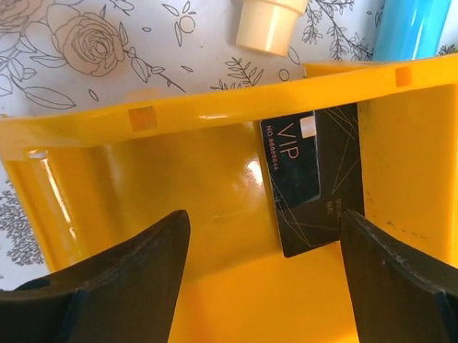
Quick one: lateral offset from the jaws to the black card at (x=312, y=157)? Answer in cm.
3 centimeters to the right to line up with the black card at (x=312, y=157).
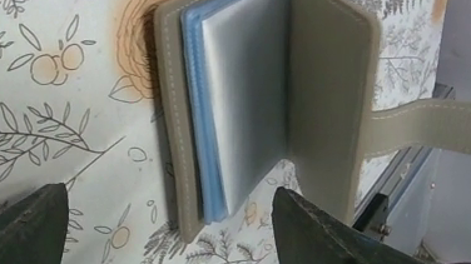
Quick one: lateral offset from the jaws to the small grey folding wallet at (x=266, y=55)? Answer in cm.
4 centimeters to the right to line up with the small grey folding wallet at (x=266, y=55).
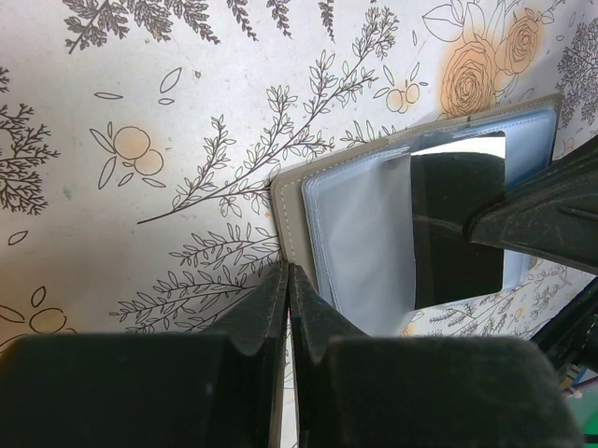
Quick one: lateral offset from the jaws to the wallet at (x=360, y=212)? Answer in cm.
3 centimeters to the right to line up with the wallet at (x=360, y=212).
